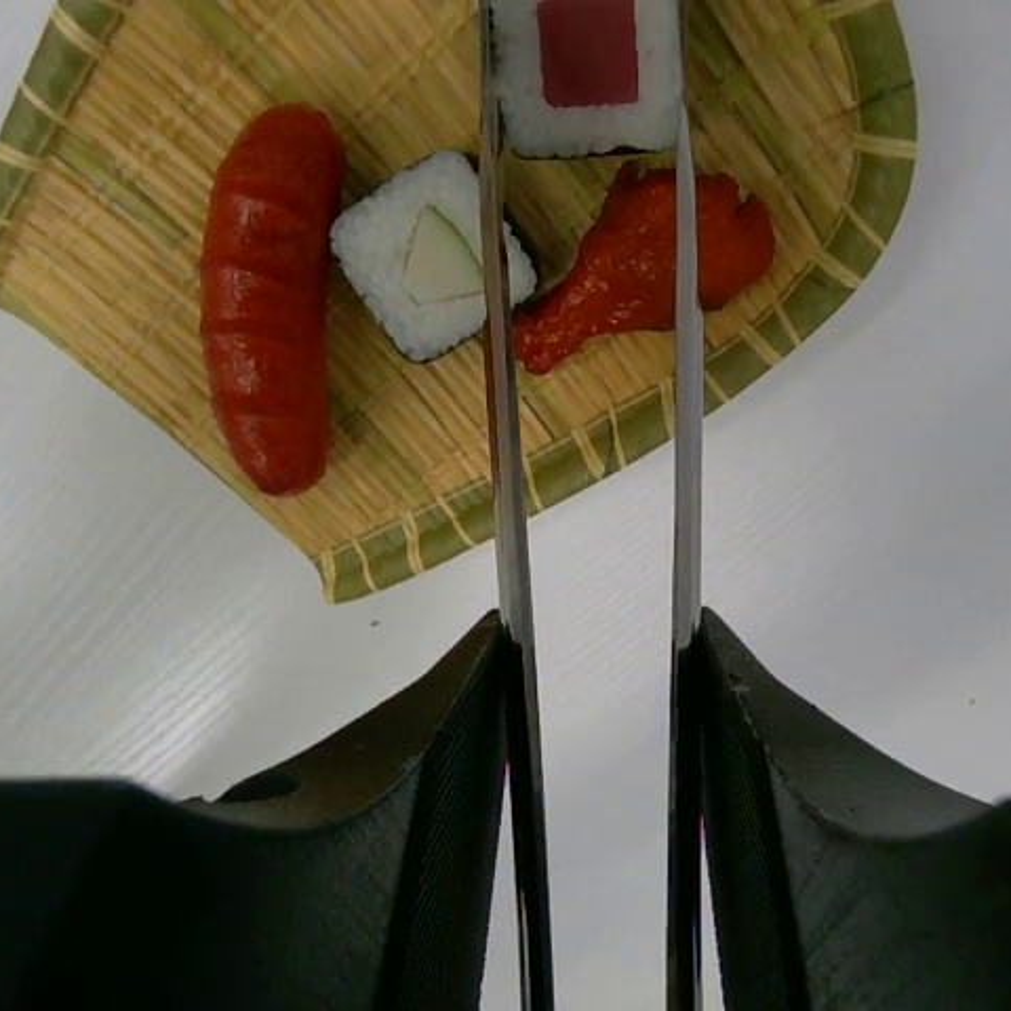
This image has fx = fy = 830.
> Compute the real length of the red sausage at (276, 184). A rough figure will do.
0.09 metres
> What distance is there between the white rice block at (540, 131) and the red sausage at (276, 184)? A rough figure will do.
0.06 metres
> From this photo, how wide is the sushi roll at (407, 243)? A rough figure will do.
0.03 metres
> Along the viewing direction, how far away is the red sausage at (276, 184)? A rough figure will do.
0.18 metres
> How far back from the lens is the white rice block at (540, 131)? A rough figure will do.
0.18 metres
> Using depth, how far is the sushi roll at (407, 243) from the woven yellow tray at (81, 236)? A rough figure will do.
0.08 metres
